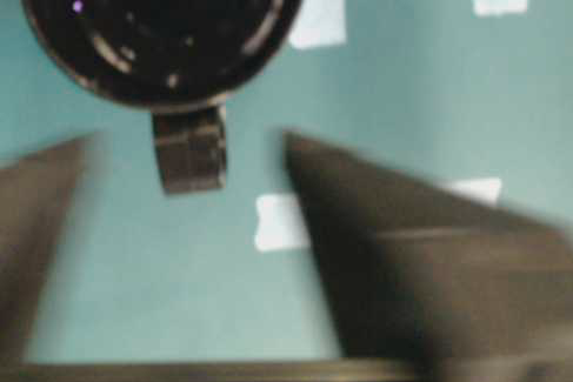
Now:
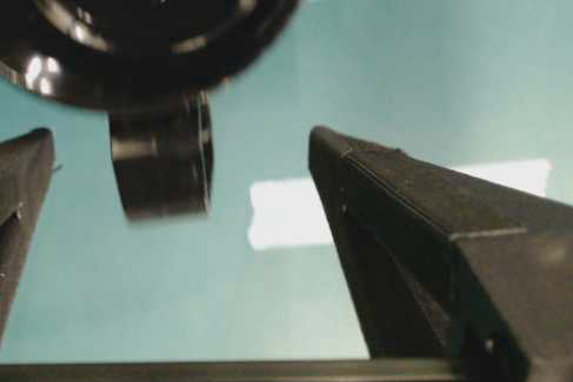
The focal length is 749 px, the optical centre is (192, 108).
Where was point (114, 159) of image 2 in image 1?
[156, 147]
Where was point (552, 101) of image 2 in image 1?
[499, 132]
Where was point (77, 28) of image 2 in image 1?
[121, 62]
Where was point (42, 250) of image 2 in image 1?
[84, 251]
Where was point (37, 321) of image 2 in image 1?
[76, 313]
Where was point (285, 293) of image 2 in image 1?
[284, 291]
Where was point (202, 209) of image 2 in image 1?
[219, 188]
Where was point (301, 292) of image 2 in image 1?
[298, 290]
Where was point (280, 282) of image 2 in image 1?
[280, 282]
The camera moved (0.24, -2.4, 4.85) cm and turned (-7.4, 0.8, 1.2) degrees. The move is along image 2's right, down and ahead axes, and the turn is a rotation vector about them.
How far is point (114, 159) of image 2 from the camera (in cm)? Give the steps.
In image 1: (156, 147)
Lens distortion: small
With the camera's turn undone = (156, 147) rotated by (7.4, -0.8, -1.2) degrees = (145, 51)
Parallax in y = 51 - 159 = -108 px
Pixels from centre = 51 - 108 = -57 px
Depth = (focal length * move down - pixels from centre * move ahead) / parallax = (749 * (-2.4) - (-57) * 4.85) / (-108) = (-1797.6 - (-276.45)) / (-108) = -1521.15 / (-108) = 14.1 cm
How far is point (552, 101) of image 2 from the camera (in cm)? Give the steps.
In image 1: (499, 132)
Lens distortion: small
With the camera's turn undone = (499, 132) rotated by (7.4, -0.8, -1.2) degrees = (488, 29)
Parallax in y = 29 - 101 = -72 px
Pixels from centre = 29 - 108 = -79 px
Depth = (focal length * move down - pixels from centre * move ahead) / parallax = (749 * (-2.4) - (-79) * 4.85) / (-72) = (-1797.6 - (-383.15)) / (-72) = -1414.45 / (-72) = 19.6 cm
